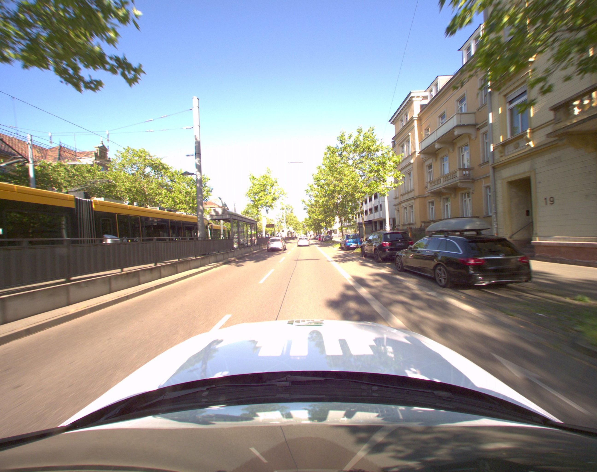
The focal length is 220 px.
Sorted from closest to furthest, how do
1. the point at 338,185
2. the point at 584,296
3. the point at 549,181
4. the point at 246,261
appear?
the point at 584,296 → the point at 549,181 → the point at 246,261 → the point at 338,185

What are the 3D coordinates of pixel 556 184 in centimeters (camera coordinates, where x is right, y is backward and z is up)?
(967, -852, 190)

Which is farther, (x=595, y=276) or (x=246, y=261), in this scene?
(x=246, y=261)

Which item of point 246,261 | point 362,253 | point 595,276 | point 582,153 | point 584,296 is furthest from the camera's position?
point 362,253

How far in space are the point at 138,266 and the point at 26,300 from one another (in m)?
3.43

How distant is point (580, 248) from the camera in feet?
25.9

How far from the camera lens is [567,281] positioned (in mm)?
5813

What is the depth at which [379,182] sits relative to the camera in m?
15.6

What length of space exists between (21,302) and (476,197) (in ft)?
77.1

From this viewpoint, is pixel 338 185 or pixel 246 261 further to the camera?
pixel 338 185

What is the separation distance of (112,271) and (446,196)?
24713mm

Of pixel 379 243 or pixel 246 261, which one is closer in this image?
pixel 379 243

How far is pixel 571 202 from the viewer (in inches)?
318

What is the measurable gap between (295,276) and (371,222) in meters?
51.7

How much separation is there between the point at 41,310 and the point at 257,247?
19149 millimetres

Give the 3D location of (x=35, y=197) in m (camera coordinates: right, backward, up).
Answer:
(-8.97, -7.51, 1.24)

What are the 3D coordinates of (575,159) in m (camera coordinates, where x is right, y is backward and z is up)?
(9.61, -7.88, 2.61)

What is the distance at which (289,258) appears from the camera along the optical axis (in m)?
15.0

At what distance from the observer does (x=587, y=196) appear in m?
7.62

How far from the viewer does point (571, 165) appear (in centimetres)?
799

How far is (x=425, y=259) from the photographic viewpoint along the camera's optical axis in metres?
7.13

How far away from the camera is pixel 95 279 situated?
5.36 m

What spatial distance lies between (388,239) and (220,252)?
9.69m
